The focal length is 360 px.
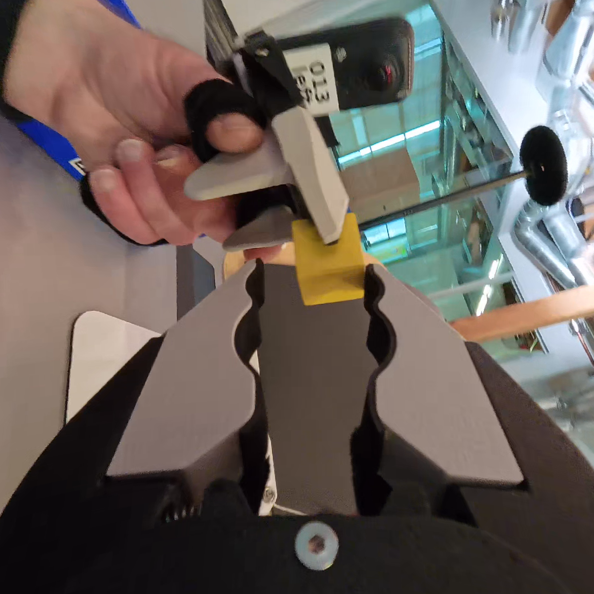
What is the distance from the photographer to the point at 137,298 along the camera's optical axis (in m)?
0.484

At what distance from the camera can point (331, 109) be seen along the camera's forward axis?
0.769 ft

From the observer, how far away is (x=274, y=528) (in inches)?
2.02

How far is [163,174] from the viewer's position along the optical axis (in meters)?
0.180

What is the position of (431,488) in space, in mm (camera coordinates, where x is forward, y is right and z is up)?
(63, 24, -34)

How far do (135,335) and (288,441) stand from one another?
24.7 centimetres

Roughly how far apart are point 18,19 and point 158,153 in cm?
9.4

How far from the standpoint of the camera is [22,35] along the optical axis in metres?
0.185

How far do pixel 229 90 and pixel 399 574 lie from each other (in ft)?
0.539

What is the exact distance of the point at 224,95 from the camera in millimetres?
147

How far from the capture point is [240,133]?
14.5 cm

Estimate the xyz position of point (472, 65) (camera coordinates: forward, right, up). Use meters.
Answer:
(3.550, 1.784, 2.332)

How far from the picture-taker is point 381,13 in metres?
4.589

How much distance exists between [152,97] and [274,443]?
0.269 meters

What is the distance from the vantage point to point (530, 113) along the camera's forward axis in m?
3.124

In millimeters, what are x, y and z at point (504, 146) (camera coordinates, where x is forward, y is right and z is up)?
(3886, 2317, 1669)
